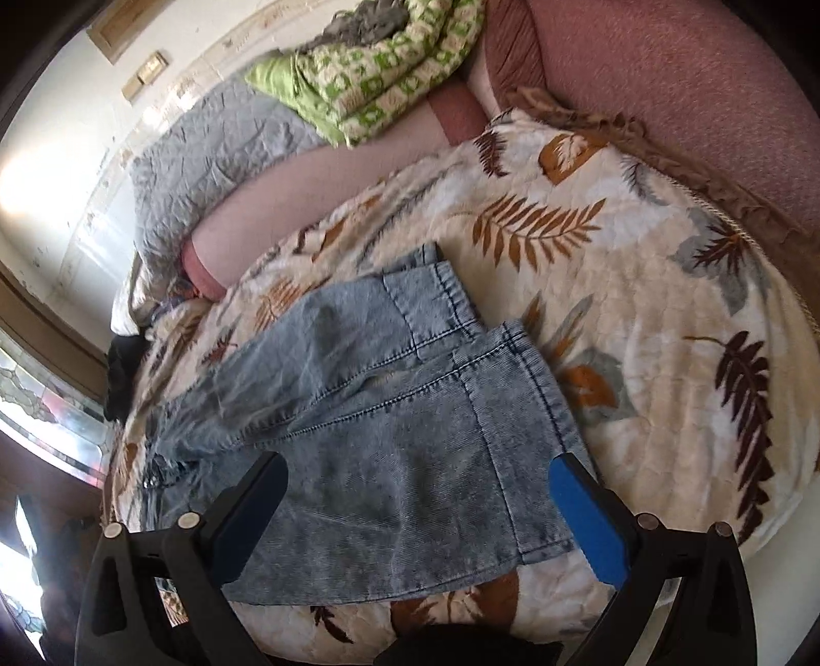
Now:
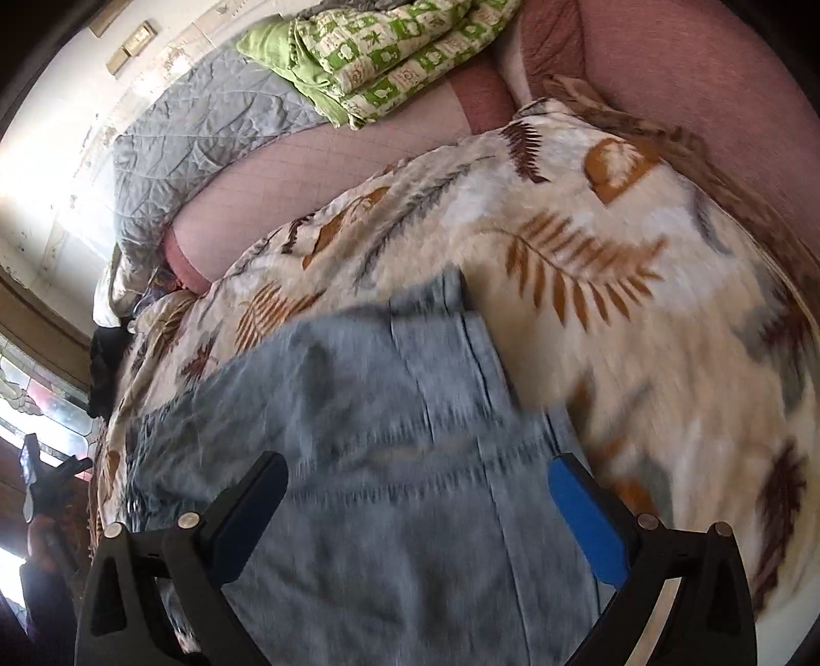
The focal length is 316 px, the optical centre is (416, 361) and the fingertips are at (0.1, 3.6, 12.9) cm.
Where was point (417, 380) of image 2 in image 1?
[404, 314]
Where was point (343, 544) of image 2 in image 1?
[346, 459]
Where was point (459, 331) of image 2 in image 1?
[433, 274]
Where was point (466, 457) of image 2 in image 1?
[444, 367]
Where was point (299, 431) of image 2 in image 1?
[311, 372]
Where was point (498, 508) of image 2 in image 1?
[472, 399]
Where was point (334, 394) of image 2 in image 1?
[340, 340]
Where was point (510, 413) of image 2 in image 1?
[476, 330]
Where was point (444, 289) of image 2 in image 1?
[423, 254]
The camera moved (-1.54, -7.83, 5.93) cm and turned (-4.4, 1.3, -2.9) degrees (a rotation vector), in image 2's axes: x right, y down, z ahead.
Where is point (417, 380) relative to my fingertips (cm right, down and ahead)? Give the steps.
Same point in image 1: (404, 314)
Lens distortion: small
With the camera's turn undone = (404, 314) rotated by (4.4, -1.3, 2.9) degrees = (400, 288)
Shift in y = 288 − 380 = -92 px
Pixels from centre = 288 − 361 = -73 px
Depth = (focal length × move down − pixels from centre × move ahead) ÷ shift = (316 × (-7.83) − (-73) × 5.93) ÷ (-92) = (-2474.28 − (-432.89)) ÷ (-92) = -2041.39 ÷ (-92) = 22.2 cm
Right of the camera = (x − centre x) × depth ÷ focal length = (417 − 416) × 22.2 ÷ 316 = 0.1 cm
Down from the camera = (y − centre y) × depth ÷ focal length = (380 − 361) × 22.2 ÷ 316 = 1.3 cm
Offset = (right, down, depth) − fingertips = (0.1, 1.3, 22.2) − (0.1, 3.6, 12.9) = (0.0, -2.3, 9.3) cm
Would closing now pinch that exact spot? no
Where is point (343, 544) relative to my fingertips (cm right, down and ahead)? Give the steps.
Same point in image 1: (346, 459)
Lens distortion: too large to triangulate
Depth ≈ 19.9 cm
Right of the camera ≈ -5.4 cm
Down from the camera ≈ 13.5 cm
Offset = (right, down, depth) − fingertips = (-5.4, 13.5, 19.9) − (0.1, 3.6, 12.9) = (-5.5, 9.9, 7.0) cm
Would closing now pinch that exact spot? no
